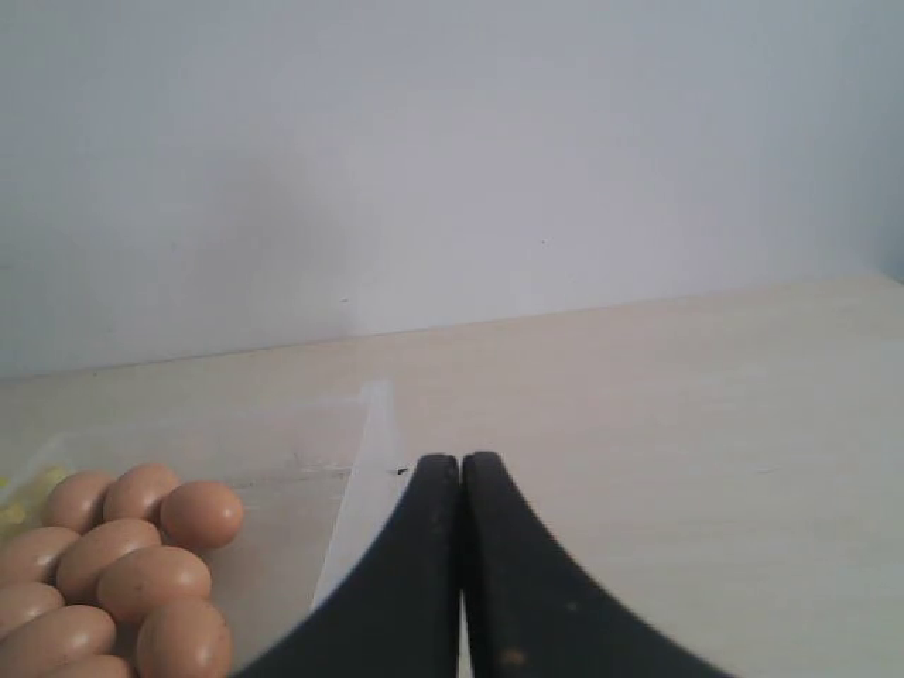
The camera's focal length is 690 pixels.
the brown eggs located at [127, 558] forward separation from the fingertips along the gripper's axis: 8.3 inches
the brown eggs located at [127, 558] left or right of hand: left
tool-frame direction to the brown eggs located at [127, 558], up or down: down
